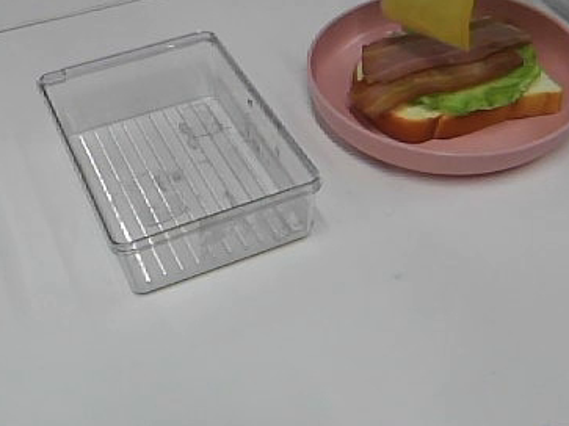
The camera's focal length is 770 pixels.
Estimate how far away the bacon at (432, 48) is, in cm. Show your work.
Real size ~ 12.3 cm
Opposite edges: (363, 65), (520, 28)
Size in pixels = sqrt((520 - 363)**2 + (65 - 28)**2) = 161 px
Distance = focal length * real size / size in pixels = 770 * 12.3 / 161 = 58.8 cm
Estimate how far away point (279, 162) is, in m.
0.522
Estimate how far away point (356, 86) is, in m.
0.566
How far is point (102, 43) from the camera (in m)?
0.662
